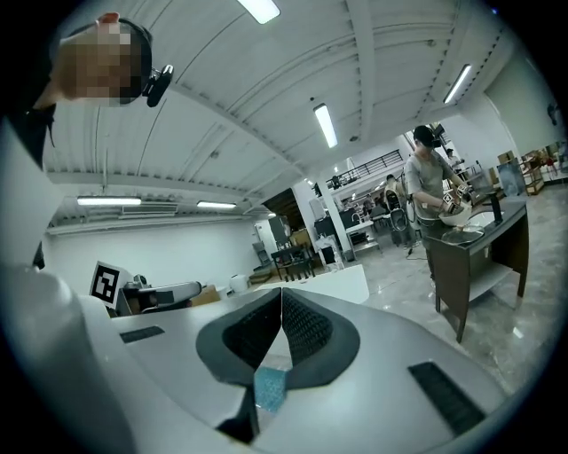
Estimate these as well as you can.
i need the depth for the spot at [271, 123]
Answer in a sentence.
The estimated depth of the spot at [271, 123] from the camera is 1.82 m.
Compute the depth of the spot at [225, 130] in camera coordinates. Answer in a sentence.
The camera is separated from the spot at [225, 130] by 1.63 m.
Looking at this photo, what's the depth of the spot at [255, 156]? Answer in a sentence.
The distance from the camera to the spot at [255, 156] comes out to 2.48 m.
